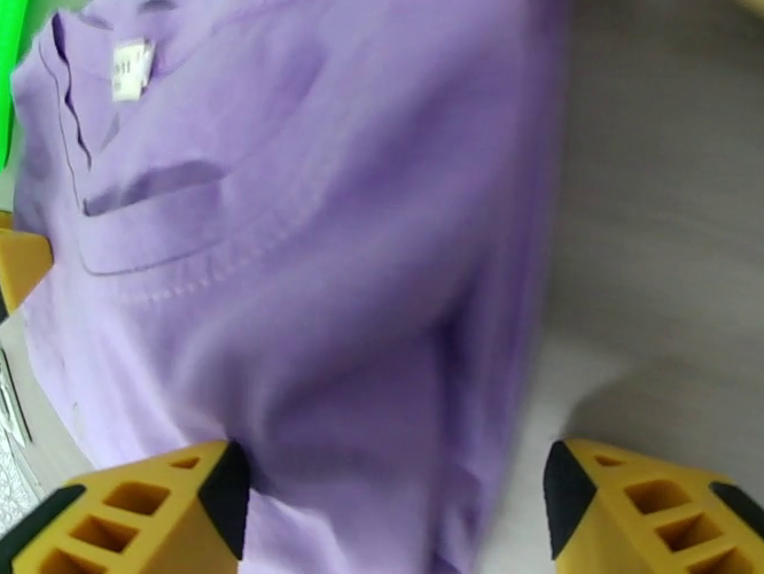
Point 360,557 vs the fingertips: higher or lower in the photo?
Lower

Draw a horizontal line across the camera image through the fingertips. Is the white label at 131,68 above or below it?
Above

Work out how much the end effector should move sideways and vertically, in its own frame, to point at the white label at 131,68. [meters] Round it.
Left 0.09 meters, then up 0.07 meters

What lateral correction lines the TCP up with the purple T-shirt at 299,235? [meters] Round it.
Left 0.02 meters

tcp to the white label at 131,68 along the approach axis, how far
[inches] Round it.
3 inches

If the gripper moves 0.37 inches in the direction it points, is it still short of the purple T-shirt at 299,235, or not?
Yes

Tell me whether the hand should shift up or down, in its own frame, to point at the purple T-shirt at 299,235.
Up

